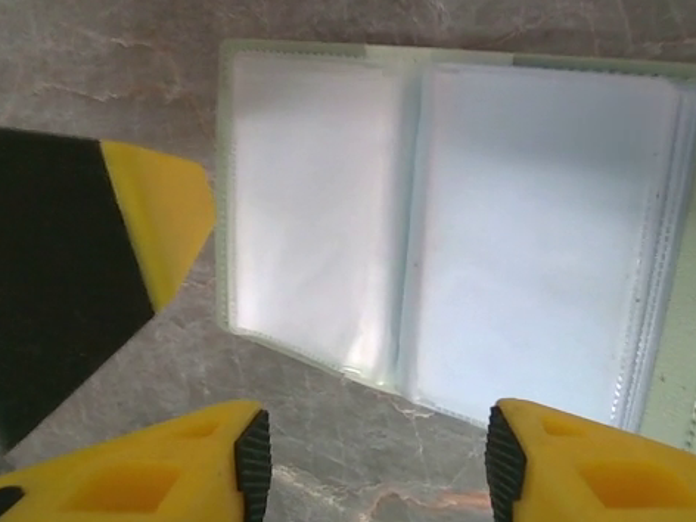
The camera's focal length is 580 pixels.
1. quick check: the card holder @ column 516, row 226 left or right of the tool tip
right
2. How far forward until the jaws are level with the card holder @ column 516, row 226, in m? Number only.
0.058
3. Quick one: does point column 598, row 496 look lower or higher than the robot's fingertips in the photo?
lower
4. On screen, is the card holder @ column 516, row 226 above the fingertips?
yes
